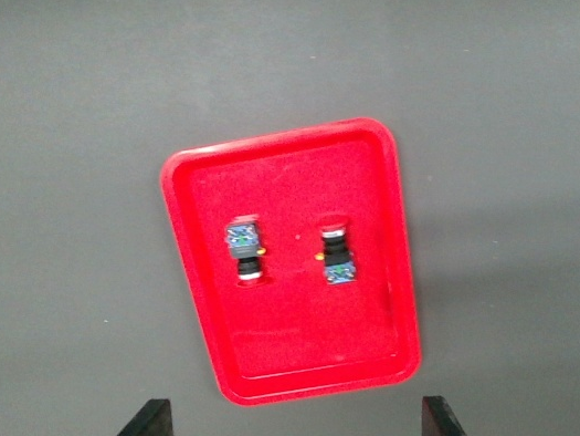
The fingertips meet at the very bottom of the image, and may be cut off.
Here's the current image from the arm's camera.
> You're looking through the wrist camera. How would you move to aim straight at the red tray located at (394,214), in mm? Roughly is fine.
right 89 mm; up 90 mm
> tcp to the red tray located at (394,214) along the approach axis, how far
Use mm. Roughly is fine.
339 mm
